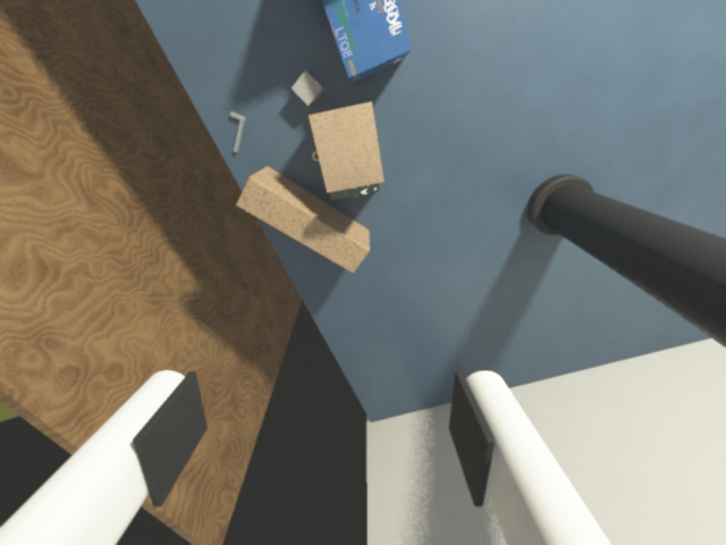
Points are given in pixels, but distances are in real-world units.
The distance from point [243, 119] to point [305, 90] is 10 cm.
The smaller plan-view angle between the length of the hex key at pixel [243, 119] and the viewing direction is 23 deg.
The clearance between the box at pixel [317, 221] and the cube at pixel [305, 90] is 10 cm.
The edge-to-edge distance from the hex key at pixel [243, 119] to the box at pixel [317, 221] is 4 cm.
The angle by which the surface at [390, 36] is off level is 0 deg.
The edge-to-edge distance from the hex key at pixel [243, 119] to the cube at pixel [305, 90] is 8 cm.
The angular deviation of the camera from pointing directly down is 28 deg.
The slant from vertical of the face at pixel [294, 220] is 90 deg.
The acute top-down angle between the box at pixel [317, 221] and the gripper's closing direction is 33 deg.
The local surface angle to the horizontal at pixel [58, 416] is 90 deg.
